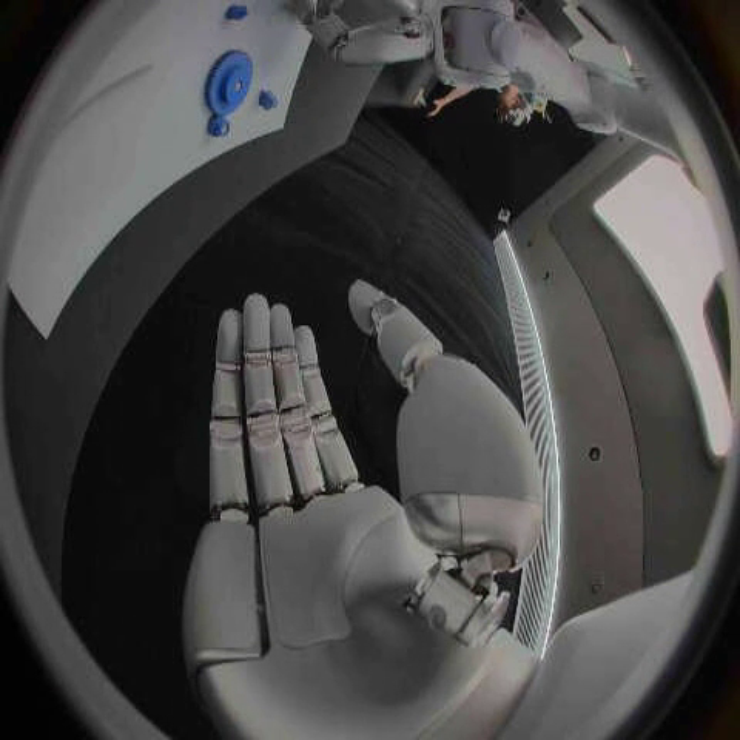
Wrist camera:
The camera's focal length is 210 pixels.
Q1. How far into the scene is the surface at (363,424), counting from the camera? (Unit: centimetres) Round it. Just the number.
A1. 63

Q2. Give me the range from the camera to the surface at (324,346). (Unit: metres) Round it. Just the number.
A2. 0.65

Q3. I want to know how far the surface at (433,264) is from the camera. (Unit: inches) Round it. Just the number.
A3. 47

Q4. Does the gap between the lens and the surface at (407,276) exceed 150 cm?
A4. no

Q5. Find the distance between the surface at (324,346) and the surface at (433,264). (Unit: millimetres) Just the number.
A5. 901

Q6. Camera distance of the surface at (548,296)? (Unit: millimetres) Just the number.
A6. 1552

